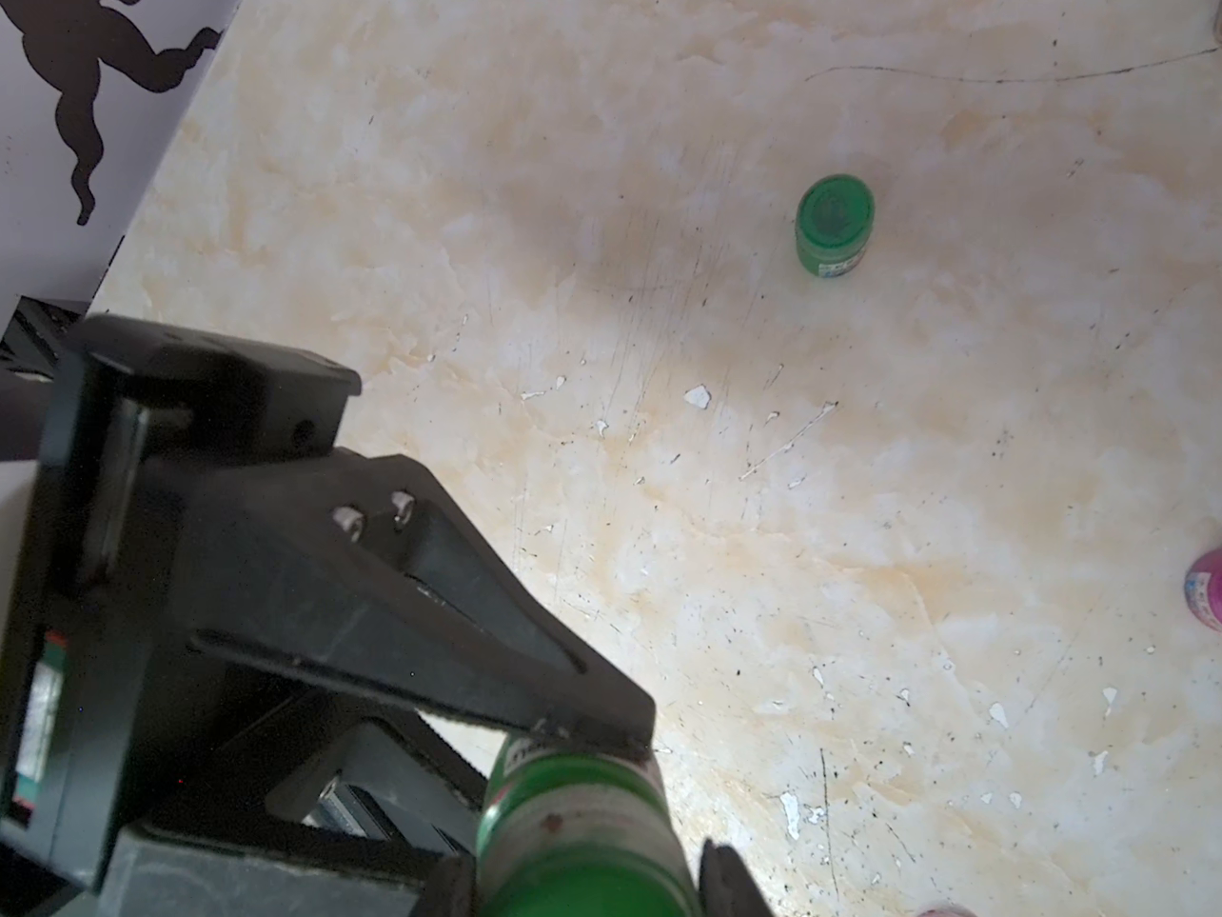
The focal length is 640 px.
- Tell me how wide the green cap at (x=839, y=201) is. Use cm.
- 3.3 cm
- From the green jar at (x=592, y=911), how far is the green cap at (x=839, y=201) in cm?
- 29.9 cm
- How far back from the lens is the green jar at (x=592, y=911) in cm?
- 8.4 cm
